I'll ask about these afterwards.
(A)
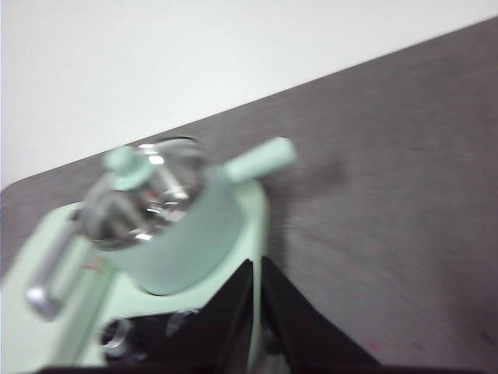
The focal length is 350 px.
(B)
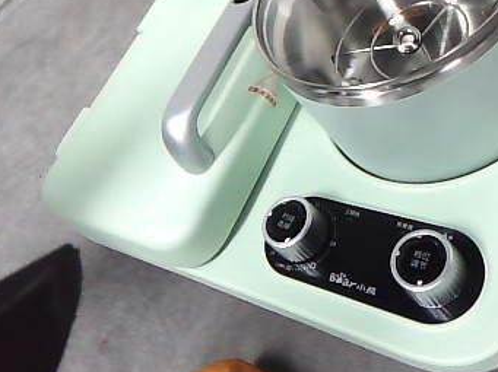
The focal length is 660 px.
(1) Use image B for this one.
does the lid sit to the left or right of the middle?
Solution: right
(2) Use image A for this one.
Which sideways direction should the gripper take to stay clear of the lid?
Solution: right
